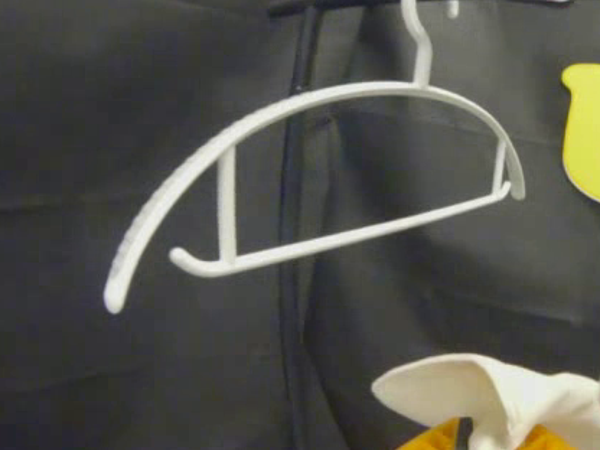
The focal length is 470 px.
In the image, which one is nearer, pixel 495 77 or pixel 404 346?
pixel 495 77

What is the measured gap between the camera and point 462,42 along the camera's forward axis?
90.9 cm

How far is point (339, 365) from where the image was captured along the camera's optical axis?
46.35 inches

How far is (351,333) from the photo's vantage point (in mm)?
1135

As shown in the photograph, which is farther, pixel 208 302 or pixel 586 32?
pixel 208 302

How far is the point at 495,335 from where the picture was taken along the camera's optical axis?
0.886 meters

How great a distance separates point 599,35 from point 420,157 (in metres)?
0.494

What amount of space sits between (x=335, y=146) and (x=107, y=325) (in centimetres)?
69.5

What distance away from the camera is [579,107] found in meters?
0.749

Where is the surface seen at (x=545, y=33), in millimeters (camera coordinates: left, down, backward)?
(-492, -467, -792)

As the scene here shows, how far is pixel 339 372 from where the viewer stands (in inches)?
46.47

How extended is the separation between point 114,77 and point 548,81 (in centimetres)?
86.2

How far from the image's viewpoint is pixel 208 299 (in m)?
1.005

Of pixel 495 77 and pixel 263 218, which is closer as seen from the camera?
pixel 495 77

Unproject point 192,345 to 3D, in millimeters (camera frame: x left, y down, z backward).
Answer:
(257, 297, -990)

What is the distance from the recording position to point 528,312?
32.87 inches

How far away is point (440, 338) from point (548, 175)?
1.562 feet

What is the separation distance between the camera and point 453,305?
94.6 centimetres

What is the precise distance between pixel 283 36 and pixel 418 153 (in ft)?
1.425

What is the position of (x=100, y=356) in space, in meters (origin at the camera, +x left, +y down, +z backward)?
(0.437, 0.300, -0.859)

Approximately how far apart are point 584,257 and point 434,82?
1.793ft
